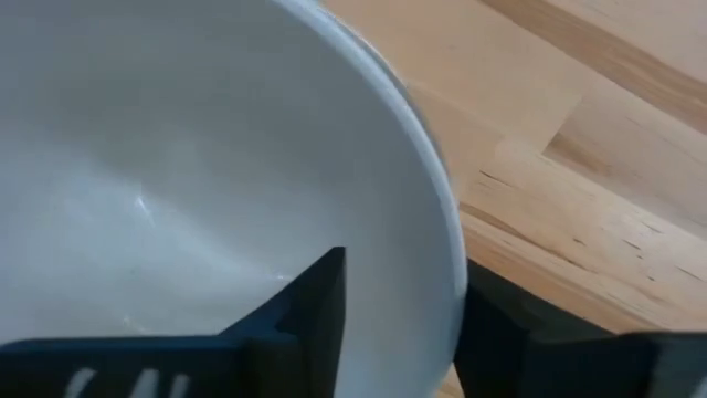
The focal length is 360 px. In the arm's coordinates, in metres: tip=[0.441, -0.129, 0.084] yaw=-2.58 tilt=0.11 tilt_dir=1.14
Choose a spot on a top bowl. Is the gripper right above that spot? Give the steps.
Top bowl: pixel (200, 210)
Spot straight below the gripper: (395, 164)
Error right in the picture: about -0.082 m
Error up in the picture: about -0.004 m
Picture right, in the arm's axes = (cos(yaw), sin(yaw)) = (cos(-2.58), sin(-2.58)) = (-0.846, -0.533)
Picture up, in the arm's axes = (-sin(yaw), cos(yaw)) = (0.533, -0.846)
Move = error right * picture right + error up * picture up = -0.082 * (-0.846, -0.533) + (-0.004) * (0.533, -0.846) = (0.067, 0.047) m
New position = tip + move = (0.441, -0.129) + (0.067, 0.047) = (0.508, -0.082) m
Length of the move = sqrt(0.067^2 + 0.047^2) = 0.082 m
Lined up (within 0.02 m)? 0.082 >= 0.02, so no
